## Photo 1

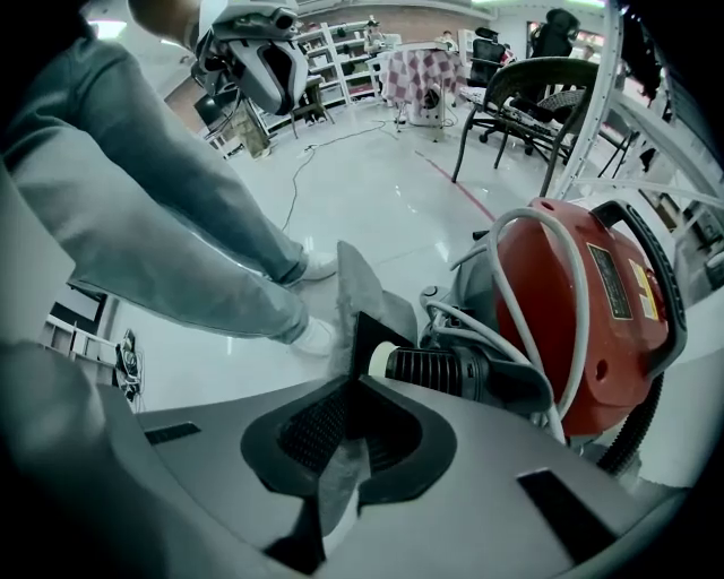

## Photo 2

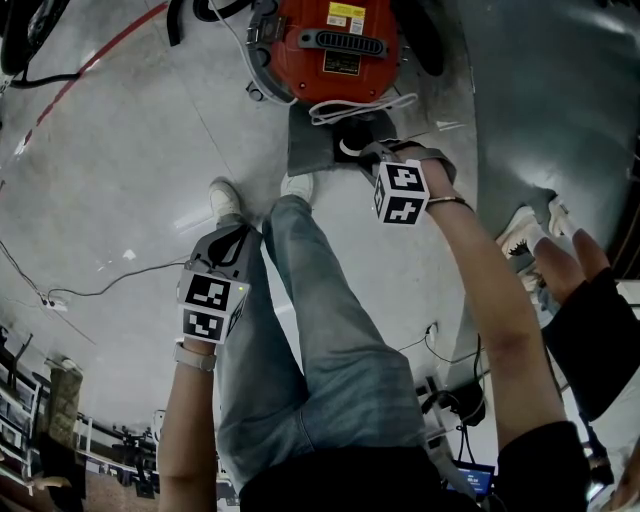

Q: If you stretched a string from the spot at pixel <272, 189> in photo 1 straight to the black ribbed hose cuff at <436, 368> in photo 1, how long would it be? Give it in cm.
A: approx. 141.3 cm
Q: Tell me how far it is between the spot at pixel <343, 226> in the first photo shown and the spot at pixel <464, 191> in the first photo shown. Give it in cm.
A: approx. 60.7 cm
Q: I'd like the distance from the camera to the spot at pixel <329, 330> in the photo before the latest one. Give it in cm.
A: approx. 52.8 cm
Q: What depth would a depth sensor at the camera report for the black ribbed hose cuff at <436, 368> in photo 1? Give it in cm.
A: approx. 10.8 cm
